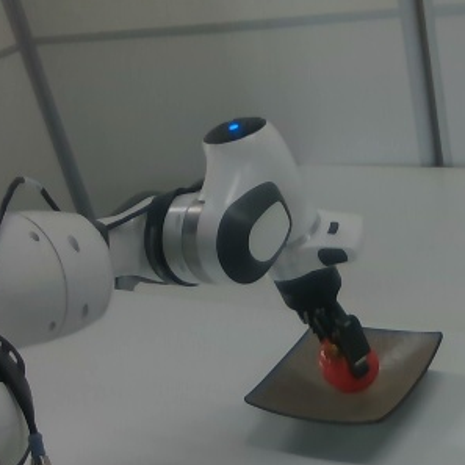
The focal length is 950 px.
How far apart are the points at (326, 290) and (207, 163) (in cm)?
21.3
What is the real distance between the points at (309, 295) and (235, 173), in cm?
19.0
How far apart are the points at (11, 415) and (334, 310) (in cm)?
52.9
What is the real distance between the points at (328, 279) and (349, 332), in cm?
6.7
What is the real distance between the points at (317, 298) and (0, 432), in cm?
51.7
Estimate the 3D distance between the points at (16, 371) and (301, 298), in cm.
47.1
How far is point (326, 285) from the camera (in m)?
1.11
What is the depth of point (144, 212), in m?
1.00
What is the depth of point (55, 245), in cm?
75.8
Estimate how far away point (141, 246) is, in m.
0.99
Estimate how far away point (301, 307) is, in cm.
111.8
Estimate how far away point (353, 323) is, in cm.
111.2
